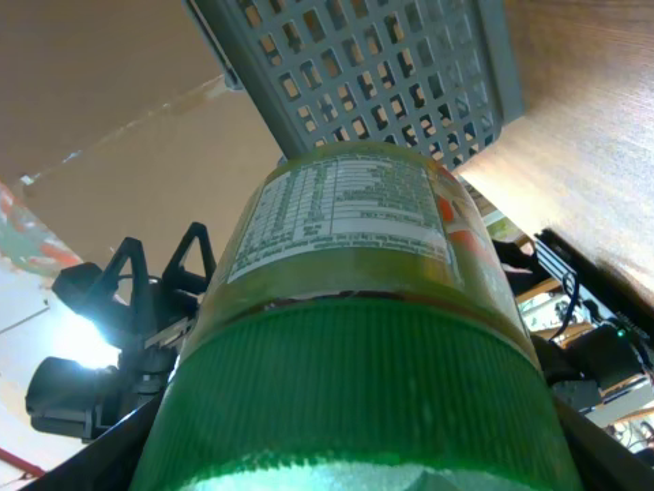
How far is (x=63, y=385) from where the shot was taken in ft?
1.410

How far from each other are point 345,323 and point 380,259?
1.5 cm

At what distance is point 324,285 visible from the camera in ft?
0.239

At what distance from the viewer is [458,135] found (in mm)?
496

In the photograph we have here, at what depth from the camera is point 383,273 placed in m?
0.074

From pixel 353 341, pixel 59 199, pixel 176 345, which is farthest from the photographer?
pixel 59 199

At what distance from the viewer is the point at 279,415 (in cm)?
5.8

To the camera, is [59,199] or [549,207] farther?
[59,199]

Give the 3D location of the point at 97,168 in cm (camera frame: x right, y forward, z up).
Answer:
(-39.9, 79.0, 13.4)

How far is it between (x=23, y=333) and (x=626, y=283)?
77.17 inches

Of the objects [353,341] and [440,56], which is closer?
[353,341]

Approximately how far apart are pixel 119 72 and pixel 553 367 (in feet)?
2.475

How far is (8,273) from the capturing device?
5.140ft

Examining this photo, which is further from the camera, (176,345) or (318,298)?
(176,345)

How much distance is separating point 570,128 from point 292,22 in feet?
0.968

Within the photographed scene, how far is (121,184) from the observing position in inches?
31.89

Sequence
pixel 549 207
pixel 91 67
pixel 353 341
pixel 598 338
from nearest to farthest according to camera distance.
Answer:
pixel 353 341
pixel 598 338
pixel 549 207
pixel 91 67

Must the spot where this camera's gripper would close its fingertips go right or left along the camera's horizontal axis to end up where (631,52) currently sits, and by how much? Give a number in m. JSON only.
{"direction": "right", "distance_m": 0.220}

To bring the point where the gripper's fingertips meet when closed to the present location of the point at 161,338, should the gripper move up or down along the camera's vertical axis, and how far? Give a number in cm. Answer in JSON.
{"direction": "down", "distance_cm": 4.8}

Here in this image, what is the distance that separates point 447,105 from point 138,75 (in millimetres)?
523

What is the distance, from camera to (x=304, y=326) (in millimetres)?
67

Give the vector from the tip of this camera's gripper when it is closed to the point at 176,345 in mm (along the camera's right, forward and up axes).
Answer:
(-147, 332, -60)

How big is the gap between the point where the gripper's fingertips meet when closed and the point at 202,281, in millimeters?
412

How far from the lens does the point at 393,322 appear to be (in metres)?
0.066

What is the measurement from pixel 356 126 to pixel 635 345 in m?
0.389

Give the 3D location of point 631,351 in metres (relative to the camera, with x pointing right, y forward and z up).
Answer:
(0.335, 0.464, -0.116)

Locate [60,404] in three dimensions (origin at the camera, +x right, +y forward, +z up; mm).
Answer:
(-249, 426, -149)
